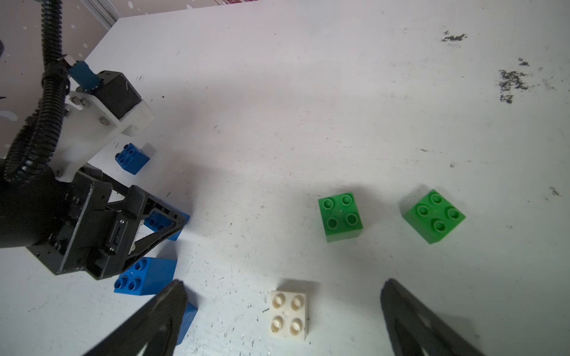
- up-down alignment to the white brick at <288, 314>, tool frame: down by 0.08 metres
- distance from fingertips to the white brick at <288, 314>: 0.09 metres
